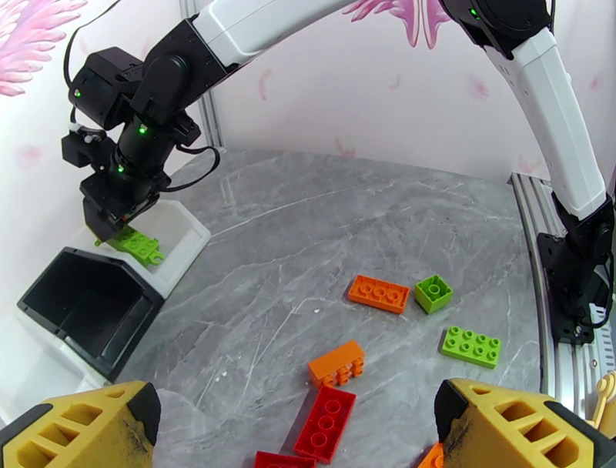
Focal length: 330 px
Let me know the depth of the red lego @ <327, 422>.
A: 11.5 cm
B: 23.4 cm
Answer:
B
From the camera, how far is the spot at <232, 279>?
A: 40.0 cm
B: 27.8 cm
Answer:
A
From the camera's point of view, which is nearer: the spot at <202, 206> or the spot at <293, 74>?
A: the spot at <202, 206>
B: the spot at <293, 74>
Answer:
A
